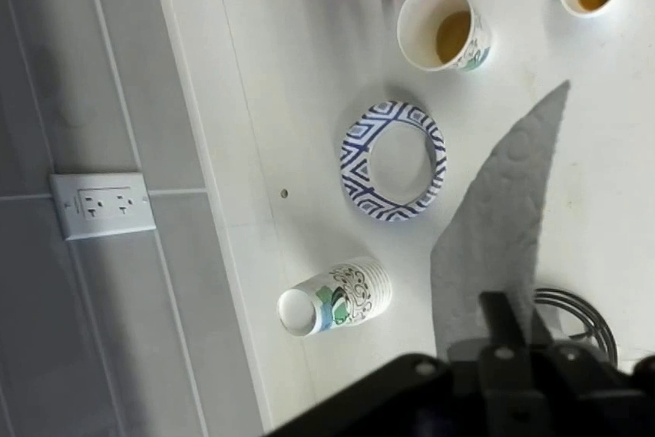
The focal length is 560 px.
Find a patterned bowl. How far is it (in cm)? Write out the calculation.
Pixel: (393, 152)
Endpoints: (353, 202), (434, 121)
Size in pixels = sqrt((434 - 353)**2 + (202 - 121)**2) = 115 px
Real size ~ 15.1 cm
Depth = focal length * real size / size in pixels = 560 * 15.1 / 115 = 73.5 cm
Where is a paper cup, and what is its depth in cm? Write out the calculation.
Pixel: (342, 296)
Endpoints: (322, 272), (347, 325)
Size in pixels = sqrt((347 - 322)**2 + (325 - 272)**2) = 59 px
Real size ~ 7.3 cm
Depth = focal length * real size / size in pixels = 560 * 7.3 / 59 = 69.3 cm
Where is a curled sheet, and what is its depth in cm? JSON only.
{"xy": [485, 250], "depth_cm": 18.0}
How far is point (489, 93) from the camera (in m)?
0.682
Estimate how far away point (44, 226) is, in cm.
57.2
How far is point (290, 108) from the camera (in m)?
0.810
